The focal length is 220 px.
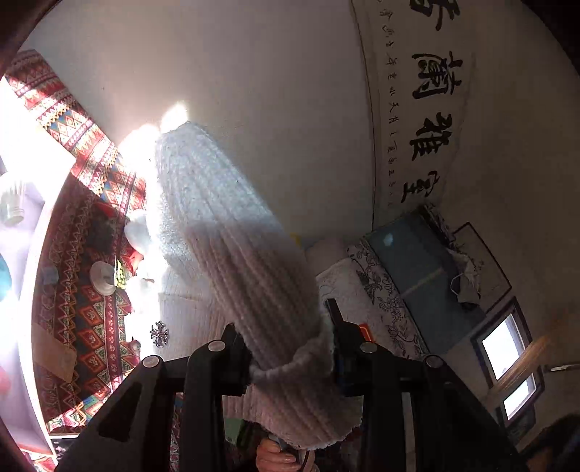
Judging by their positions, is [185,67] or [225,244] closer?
[225,244]

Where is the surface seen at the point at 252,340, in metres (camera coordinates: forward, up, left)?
(0.079, -0.036, 0.014)

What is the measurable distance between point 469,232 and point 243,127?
1.928m

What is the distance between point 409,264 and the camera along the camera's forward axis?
1345 mm

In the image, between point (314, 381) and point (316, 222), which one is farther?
point (316, 222)

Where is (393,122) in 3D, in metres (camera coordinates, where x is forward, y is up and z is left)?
(0.794, 0.544, -0.458)

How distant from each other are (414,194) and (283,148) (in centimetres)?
102.3

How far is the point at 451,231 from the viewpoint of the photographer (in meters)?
1.438

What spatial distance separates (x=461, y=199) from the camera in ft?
5.232

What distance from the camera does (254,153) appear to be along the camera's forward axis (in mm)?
731

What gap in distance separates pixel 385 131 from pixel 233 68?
68.9cm

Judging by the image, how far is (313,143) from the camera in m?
0.781

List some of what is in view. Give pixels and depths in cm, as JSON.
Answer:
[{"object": "calligraphy scroll", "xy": [428, 109], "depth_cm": 76.5}, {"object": "cream knitted hat", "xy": [232, 254], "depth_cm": 8.1}]

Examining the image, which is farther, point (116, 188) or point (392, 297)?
point (392, 297)

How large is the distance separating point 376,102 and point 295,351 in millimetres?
925

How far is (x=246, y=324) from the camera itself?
8.0 cm

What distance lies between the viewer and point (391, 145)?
0.900 metres

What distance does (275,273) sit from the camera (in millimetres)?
82
